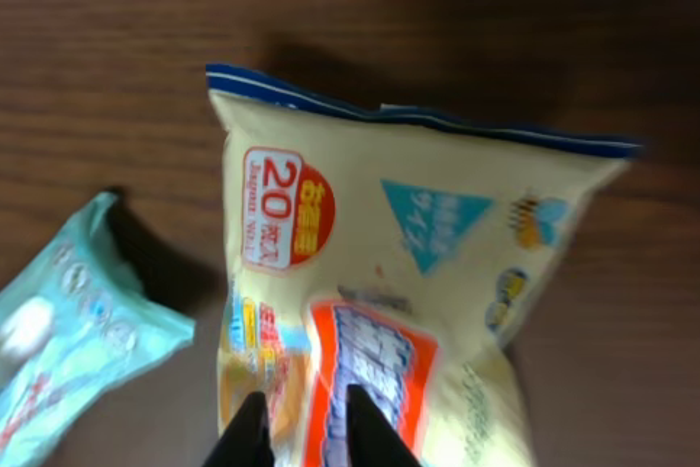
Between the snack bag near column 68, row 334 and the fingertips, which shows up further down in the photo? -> the fingertips
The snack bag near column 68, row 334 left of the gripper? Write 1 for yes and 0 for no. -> 1
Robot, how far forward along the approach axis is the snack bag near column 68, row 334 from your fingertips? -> 84 mm
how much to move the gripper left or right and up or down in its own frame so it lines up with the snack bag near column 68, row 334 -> 90 mm to the left / 33 mm down
